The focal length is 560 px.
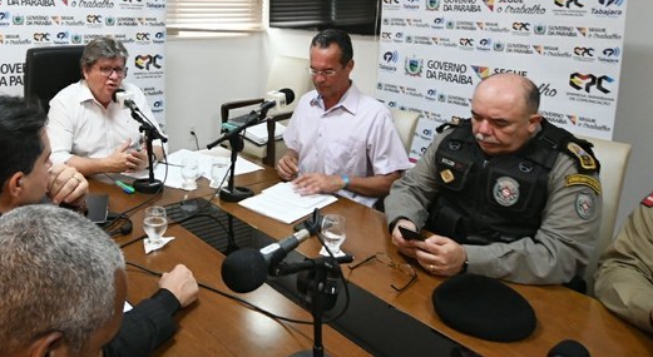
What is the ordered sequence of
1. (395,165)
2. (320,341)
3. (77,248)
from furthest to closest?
(395,165)
(320,341)
(77,248)

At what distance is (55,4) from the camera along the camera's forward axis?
3.54 m

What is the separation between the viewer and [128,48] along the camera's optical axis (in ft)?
12.8

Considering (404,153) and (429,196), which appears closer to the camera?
(429,196)

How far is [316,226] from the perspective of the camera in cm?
151

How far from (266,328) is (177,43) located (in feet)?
12.9

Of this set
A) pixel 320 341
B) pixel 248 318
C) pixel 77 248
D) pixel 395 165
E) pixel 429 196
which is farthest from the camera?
pixel 395 165

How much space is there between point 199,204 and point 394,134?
0.98 meters

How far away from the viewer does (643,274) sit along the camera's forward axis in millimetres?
1459

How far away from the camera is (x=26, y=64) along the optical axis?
2860 millimetres

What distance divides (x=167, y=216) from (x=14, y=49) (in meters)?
2.18

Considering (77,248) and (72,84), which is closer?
(77,248)

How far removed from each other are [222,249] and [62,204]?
21.7 inches

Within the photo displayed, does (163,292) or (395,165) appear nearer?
(163,292)

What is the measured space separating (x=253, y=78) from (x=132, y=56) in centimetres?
153

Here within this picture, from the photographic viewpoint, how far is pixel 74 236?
846 millimetres

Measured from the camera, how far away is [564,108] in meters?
2.90

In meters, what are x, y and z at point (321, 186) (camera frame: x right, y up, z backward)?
(-0.02, -0.03, -2.19)

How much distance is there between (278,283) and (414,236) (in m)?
0.41

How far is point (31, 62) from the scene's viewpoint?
111 inches

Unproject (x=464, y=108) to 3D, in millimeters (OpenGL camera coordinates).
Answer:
(822, 417, -3333)

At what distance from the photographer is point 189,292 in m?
1.39

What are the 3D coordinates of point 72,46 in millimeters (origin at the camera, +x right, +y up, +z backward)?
(-1339, 692, -2983)
